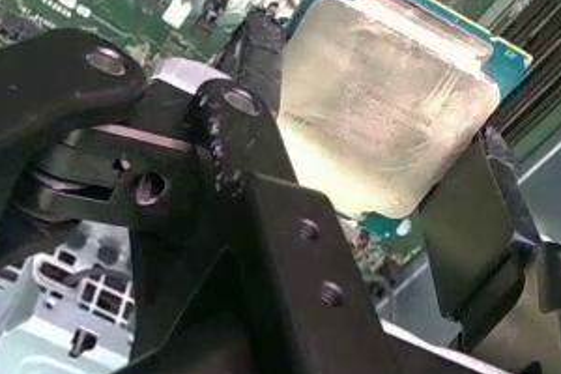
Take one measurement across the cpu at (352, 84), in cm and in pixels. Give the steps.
Real size ≈ 4.2 cm
Edge pixels: (285, 46), (463, 149)
Size in pixels = √((463 − 285)² + (149 − 46)²) = 206 px
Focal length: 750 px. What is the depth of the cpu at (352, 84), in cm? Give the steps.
Distance = focal length × real size / size in pixels = 750 × 4.2 / 206 = 15.3 cm
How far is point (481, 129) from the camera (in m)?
0.150
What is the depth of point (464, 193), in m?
0.145
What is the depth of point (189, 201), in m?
0.108
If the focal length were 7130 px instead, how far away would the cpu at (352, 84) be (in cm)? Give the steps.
Distance = focal length × real size / size in pixels = 7130 × 4.2 / 206 = 145.4 cm
